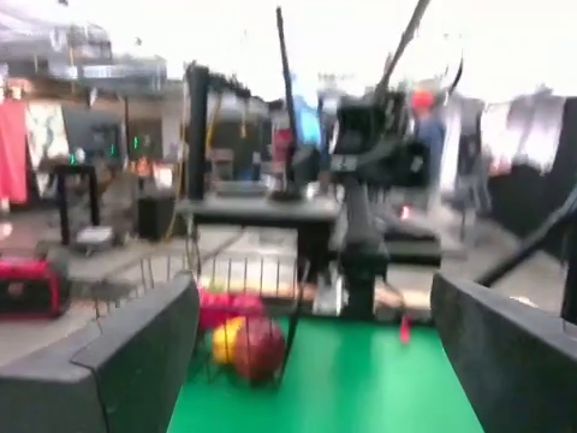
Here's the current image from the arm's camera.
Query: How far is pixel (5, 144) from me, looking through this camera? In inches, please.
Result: 184.3 inches.
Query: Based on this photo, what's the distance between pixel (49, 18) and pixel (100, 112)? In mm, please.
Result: 1672 millimeters.
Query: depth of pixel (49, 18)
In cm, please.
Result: 448.0 centimeters.
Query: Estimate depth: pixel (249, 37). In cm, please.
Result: 414.6 centimeters.
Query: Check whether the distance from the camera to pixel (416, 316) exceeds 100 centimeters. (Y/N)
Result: N.
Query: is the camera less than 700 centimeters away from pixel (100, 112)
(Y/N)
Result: Y.
